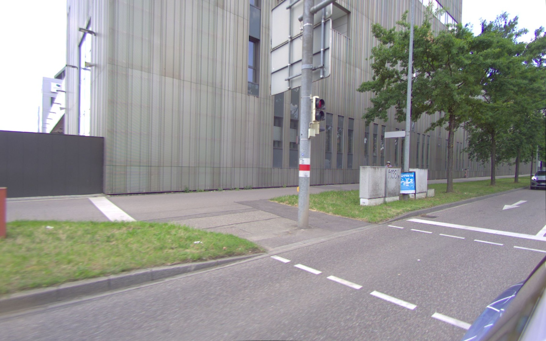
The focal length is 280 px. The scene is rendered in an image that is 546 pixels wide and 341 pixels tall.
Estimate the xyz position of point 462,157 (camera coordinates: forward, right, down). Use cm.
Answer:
(3788, 2594, -120)

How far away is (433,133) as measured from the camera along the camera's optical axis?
3106 centimetres

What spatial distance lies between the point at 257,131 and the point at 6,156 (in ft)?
33.2

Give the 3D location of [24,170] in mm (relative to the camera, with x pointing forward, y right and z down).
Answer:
(9486, -8224, 91)

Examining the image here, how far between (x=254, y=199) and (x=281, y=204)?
1.50m

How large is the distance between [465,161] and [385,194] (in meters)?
35.7

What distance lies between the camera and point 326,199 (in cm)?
1105

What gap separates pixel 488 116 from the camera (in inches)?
782

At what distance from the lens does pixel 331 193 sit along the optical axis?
13.0m

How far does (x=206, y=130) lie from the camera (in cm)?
1331

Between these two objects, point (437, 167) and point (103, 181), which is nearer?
point (103, 181)

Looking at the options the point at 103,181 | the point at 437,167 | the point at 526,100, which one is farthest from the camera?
the point at 437,167

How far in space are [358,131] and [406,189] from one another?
1035 centimetres

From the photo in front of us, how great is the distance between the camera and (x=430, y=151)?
101 feet

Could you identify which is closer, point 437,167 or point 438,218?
point 438,218

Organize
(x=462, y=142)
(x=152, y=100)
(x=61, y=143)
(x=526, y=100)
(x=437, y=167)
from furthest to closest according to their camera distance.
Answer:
(x=462, y=142), (x=437, y=167), (x=526, y=100), (x=152, y=100), (x=61, y=143)

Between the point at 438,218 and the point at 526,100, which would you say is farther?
the point at 526,100

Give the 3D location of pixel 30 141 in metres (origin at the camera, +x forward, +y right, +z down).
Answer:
(9.57, -8.08, -0.84)

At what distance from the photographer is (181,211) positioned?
27.3ft

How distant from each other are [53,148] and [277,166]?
10290 millimetres

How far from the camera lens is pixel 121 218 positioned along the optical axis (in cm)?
722

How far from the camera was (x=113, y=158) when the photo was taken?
1076cm

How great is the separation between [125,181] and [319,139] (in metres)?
11.9
